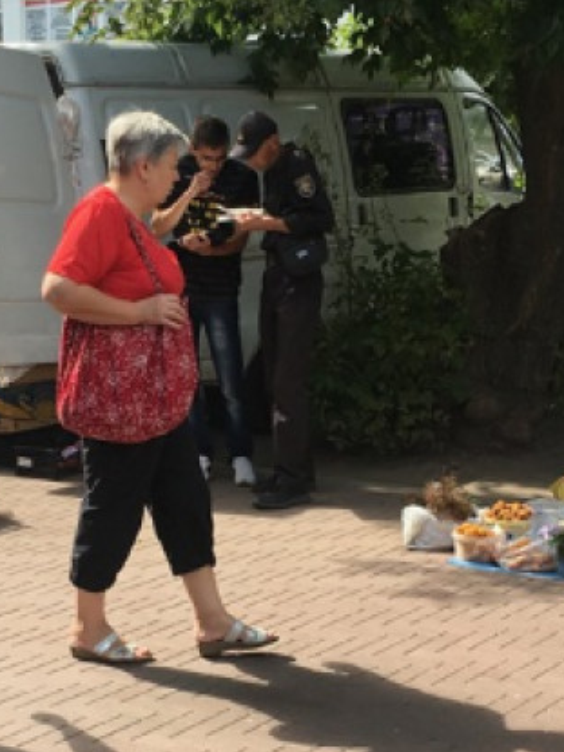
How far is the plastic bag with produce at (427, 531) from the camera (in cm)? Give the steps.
Endpoints: (400, 526), (455, 526)
True size ≈ 25.2 cm
Apparent size = 455 - 400 = 55 px
Focal length ≈ 1360 px
Distance = focal length · true size / apparent size = 1360 · 25.2 / 55 = 623.1 cm
